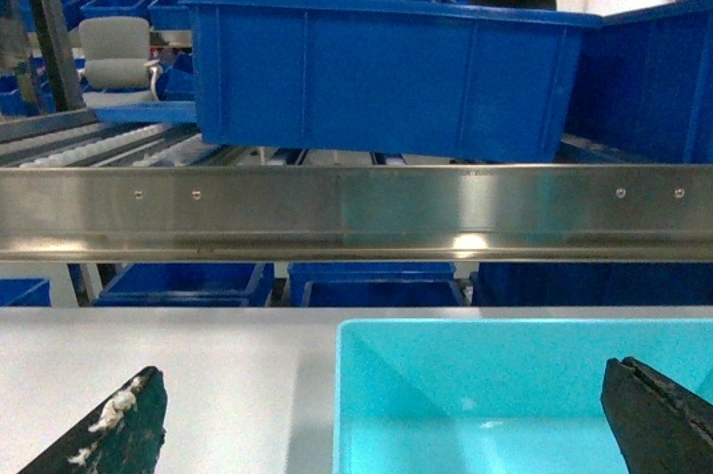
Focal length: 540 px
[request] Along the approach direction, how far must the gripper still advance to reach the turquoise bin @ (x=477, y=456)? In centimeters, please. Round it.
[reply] 21 cm
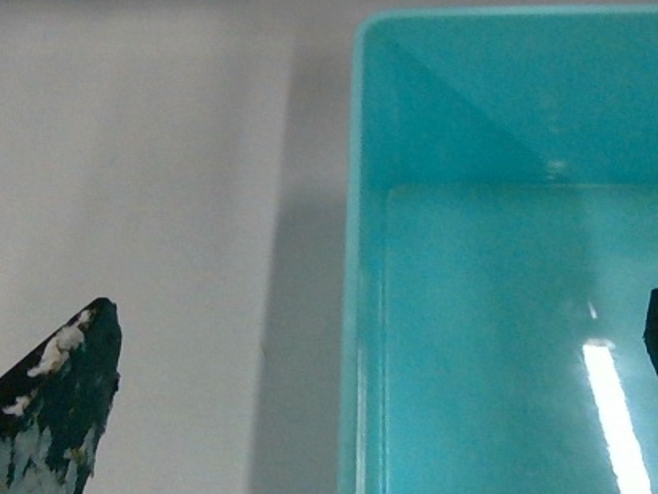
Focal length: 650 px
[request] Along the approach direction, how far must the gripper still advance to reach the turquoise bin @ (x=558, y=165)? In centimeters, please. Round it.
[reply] 17 cm
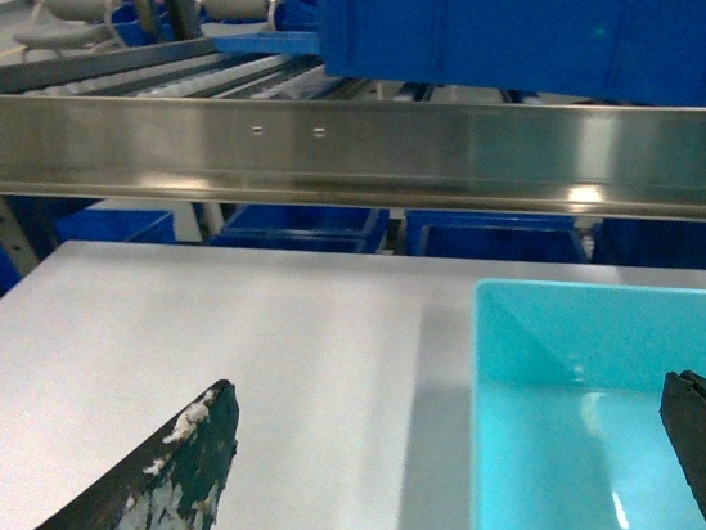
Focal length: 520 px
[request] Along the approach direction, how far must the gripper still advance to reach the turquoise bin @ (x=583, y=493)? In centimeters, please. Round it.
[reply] 14 cm
